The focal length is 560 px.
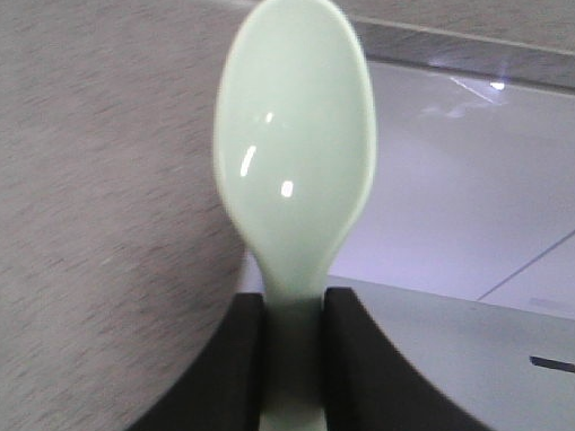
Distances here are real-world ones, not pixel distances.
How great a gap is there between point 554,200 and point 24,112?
2.042 ft

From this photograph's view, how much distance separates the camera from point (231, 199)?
4.60 inches

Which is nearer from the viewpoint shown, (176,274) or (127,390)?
(127,390)

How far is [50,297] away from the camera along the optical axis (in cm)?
38.3

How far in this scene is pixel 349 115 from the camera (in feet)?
0.38

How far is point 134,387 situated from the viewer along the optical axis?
360 mm

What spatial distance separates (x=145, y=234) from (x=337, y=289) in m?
0.30

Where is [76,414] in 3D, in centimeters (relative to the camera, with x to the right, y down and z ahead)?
(-12.9, 12.1, 35.3)

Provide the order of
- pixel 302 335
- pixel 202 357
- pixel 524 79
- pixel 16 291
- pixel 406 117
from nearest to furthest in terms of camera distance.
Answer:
pixel 202 357 → pixel 302 335 → pixel 16 291 → pixel 524 79 → pixel 406 117

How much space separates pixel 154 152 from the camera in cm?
43.4

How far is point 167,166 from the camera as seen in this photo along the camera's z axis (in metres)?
0.43

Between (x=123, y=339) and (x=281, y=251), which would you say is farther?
(x=123, y=339)

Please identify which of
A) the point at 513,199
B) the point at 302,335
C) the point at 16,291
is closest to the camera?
the point at 302,335

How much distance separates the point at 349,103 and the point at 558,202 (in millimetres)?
705

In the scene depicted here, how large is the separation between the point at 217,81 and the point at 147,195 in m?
0.12

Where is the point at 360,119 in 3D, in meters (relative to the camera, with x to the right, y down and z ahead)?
(0.015, -0.020, 0.116)

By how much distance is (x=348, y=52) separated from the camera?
11.5 centimetres

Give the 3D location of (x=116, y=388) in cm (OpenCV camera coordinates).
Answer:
(-10.6, 10.8, 35.9)

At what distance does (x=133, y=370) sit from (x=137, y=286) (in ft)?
0.18

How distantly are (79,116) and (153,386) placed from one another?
8.75 inches

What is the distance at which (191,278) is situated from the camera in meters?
0.39

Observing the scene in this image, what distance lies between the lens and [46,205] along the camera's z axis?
0.41 meters

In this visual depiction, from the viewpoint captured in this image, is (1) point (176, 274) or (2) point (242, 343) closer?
(2) point (242, 343)
